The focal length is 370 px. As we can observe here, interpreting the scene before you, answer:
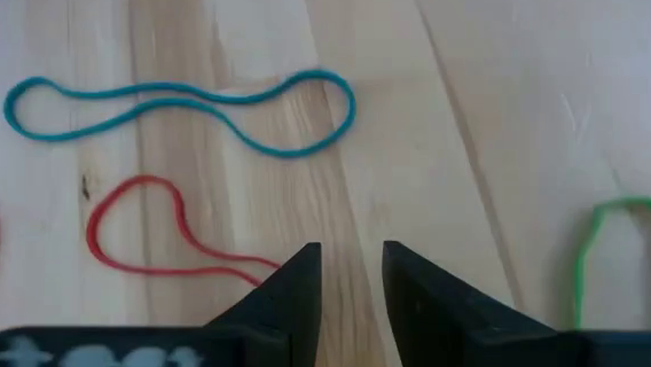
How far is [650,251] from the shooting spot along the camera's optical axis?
0.370 feet

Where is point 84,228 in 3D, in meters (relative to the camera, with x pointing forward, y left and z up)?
(0.137, 0.091, -0.017)

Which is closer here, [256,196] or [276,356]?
[276,356]

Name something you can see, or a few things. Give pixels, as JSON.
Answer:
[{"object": "thin red band", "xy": [261, 259]}]

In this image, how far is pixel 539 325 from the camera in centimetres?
6.1

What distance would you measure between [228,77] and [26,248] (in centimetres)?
10.1

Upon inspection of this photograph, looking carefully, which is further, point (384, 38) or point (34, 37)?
point (34, 37)

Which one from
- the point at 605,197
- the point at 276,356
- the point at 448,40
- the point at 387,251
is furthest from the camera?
the point at 448,40

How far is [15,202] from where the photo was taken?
0.14 metres

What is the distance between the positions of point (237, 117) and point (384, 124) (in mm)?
56

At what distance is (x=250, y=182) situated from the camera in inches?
5.29

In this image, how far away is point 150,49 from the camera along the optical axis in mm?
157

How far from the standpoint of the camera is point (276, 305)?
0.07 m

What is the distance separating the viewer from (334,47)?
14.6 cm

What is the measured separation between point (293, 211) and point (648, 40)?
138 mm

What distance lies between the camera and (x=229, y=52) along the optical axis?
0.498 ft

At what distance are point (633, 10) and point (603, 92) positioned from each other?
0.116 ft

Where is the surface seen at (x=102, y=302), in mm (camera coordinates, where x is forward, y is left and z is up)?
(128, 79, -42)
